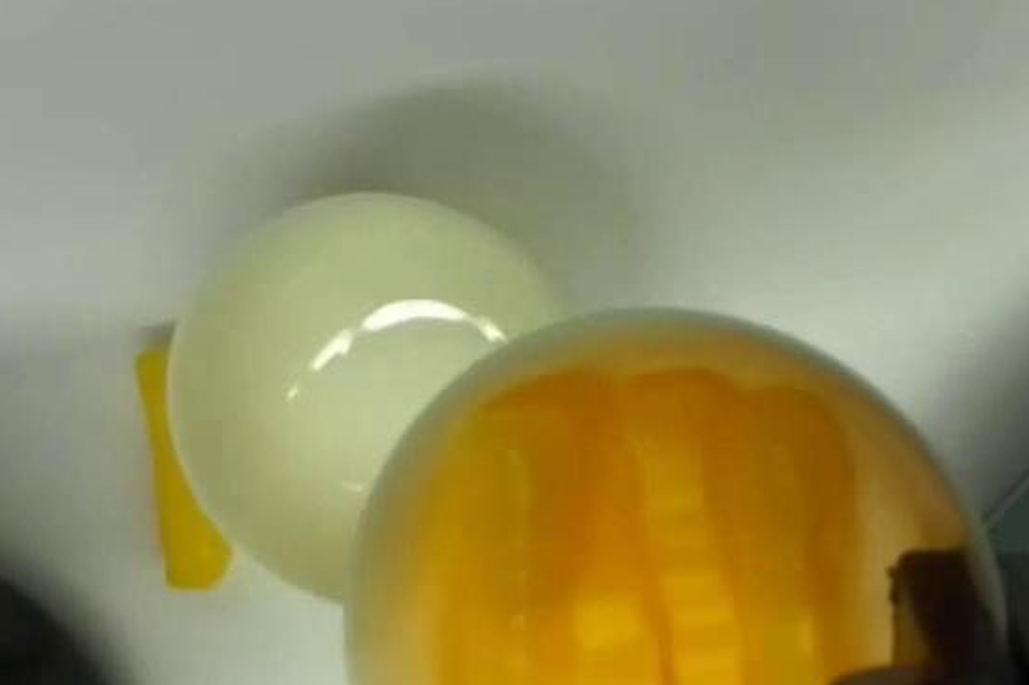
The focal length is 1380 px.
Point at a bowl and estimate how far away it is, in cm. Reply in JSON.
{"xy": [373, 292], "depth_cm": 26.4}
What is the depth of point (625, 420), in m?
0.172
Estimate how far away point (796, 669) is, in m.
0.167
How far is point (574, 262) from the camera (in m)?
0.285
